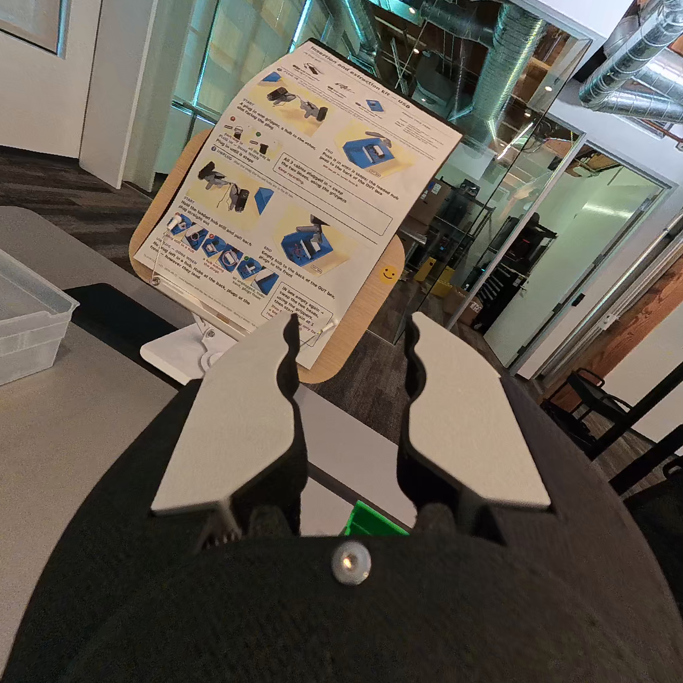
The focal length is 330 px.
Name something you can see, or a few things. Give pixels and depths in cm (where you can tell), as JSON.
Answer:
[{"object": "grey table", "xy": [48, 471], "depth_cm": 34.5}, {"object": "printed instruction sheet", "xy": [303, 194], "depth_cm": 43.4}, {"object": "clear bin", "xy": [9, 322]}]

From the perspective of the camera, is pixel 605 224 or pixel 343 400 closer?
pixel 343 400

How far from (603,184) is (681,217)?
2.998ft

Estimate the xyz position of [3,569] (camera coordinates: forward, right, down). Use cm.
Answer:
(28.0, -26.6, 17.9)

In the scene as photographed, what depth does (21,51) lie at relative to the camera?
222.8 centimetres

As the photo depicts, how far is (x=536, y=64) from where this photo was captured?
3548mm

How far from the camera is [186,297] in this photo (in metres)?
0.44

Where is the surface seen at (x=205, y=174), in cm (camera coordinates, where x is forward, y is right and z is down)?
(44.8, -18.2, -22.8)

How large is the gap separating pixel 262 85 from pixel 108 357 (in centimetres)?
43.9

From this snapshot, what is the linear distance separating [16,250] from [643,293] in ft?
10.57

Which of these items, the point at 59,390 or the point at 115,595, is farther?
the point at 59,390

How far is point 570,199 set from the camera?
4427mm

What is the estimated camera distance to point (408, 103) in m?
0.49

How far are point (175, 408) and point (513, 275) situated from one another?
526.0 cm

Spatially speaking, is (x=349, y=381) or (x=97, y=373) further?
(x=349, y=381)

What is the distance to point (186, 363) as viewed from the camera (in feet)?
1.79

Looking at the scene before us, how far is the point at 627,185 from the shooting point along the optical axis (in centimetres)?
346.9

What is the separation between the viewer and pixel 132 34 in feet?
8.04
